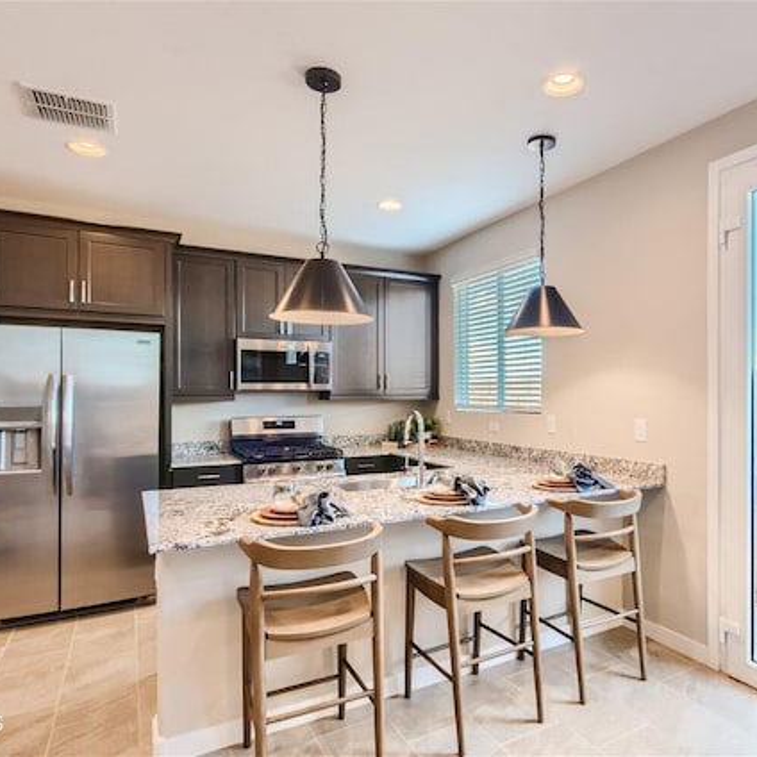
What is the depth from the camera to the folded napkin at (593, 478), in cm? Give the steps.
Edge pixels: (575, 463), (611, 490)
Physical span parallel to the image plane ≈ 22.6 cm
Apparent span = √((611 - 575)² + (490 - 463)²) = 45 px
Focal length ≈ 560 px
Depth = focal length · physical span / apparent span = 560 · 22.6 / 45 = 281.2 cm
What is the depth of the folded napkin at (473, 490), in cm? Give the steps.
Edge pixels: (452, 489), (490, 489)
Physical span parallel to the image plane ≈ 17.0 cm
Apparent span = 490 - 452 = 38 px
Depth = focal length · physical span / apparent span = 560 · 17.0 / 38 = 250.5 cm
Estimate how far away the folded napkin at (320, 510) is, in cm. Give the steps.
Edge pixels: (297, 513), (349, 513)
Physical span parallel to the image plane ≈ 20.3 cm
Apparent span = 349 - 297 = 52 px
Depth = focal length · physical span / apparent span = 560 · 20.3 / 52 = 218.6 cm
